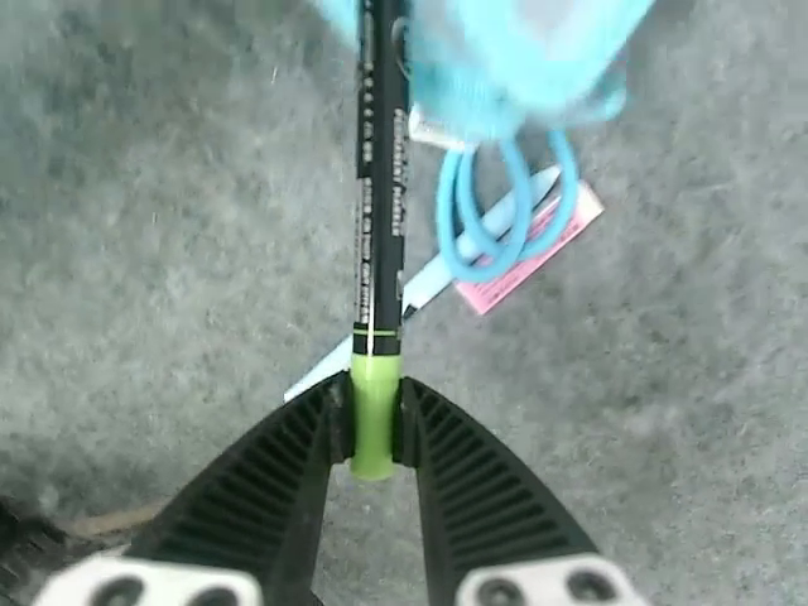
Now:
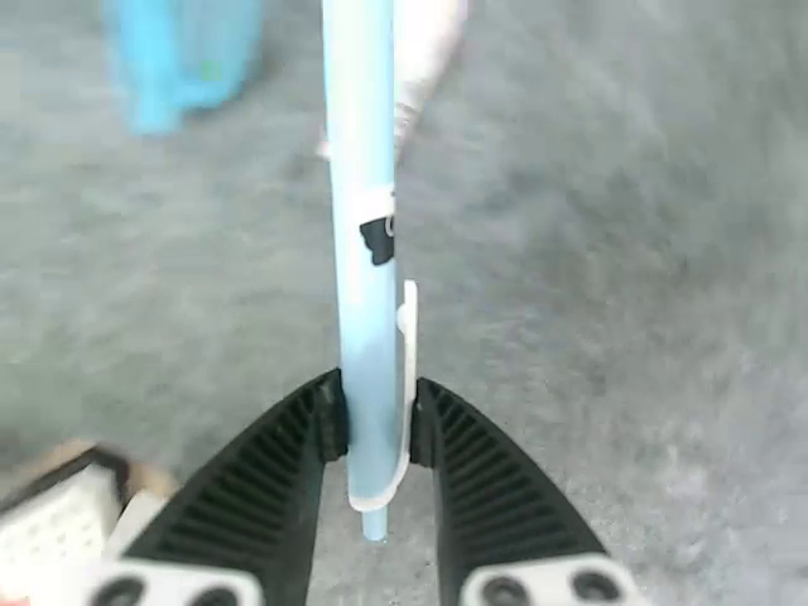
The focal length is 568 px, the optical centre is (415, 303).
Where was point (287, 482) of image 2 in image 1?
on the gripper
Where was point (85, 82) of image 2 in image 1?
hidden
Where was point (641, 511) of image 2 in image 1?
out of view
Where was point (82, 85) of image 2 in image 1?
hidden
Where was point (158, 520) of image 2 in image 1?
on the gripper
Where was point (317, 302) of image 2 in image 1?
hidden
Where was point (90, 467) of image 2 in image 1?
hidden
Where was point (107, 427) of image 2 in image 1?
hidden
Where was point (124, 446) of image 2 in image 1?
hidden
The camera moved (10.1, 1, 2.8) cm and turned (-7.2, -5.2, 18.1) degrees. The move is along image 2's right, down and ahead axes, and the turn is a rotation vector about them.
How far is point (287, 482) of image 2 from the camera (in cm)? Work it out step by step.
Same point in image 1: it moves with the camera, so can't triangulate
Depth by eye ~ 9.5 cm
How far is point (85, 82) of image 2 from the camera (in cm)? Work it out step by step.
Same point in image 1: hidden, so can't triangulate
Depth by eye ~ 19.4 cm
